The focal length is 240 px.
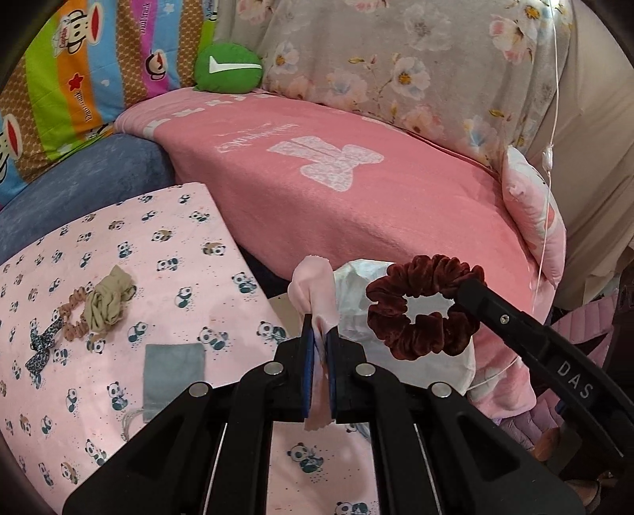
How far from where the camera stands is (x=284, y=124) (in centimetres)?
64.5

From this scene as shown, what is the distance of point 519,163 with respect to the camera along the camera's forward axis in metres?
0.535

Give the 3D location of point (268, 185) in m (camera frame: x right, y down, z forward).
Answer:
(-0.104, -0.142, 0.443)

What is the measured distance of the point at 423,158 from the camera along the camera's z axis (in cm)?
66.3

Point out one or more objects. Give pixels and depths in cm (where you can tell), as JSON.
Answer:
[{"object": "pink-blanketed bed", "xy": [357, 190], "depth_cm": 44.6}, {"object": "bin", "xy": [357, 293], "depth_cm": 38.0}, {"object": "thin tan hair tie", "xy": [73, 317]}, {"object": "leopard-print bow", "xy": [42, 349]}, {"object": "green cushion", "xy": [228, 67], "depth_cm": 81.2}, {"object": "pale pink cloth scrap", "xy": [313, 289], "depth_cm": 13.2}]

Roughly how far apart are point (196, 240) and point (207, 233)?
2.1cm

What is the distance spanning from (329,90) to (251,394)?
3.660 feet

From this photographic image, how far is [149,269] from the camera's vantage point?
0.933 feet

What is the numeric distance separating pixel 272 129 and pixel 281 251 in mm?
358

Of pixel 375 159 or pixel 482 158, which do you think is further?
pixel 482 158

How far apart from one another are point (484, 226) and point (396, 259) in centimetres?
27.5

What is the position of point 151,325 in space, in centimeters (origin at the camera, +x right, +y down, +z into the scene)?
(-20.7, 7.9, 23.4)

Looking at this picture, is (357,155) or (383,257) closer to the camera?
(383,257)

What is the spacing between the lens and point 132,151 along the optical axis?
0.521m

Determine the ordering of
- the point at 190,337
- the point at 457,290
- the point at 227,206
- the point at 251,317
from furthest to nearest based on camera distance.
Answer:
1. the point at 227,206
2. the point at 251,317
3. the point at 190,337
4. the point at 457,290

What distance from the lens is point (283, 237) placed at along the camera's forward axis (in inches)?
19.31

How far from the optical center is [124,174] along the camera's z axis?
1.620 feet

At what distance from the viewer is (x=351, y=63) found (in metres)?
0.730
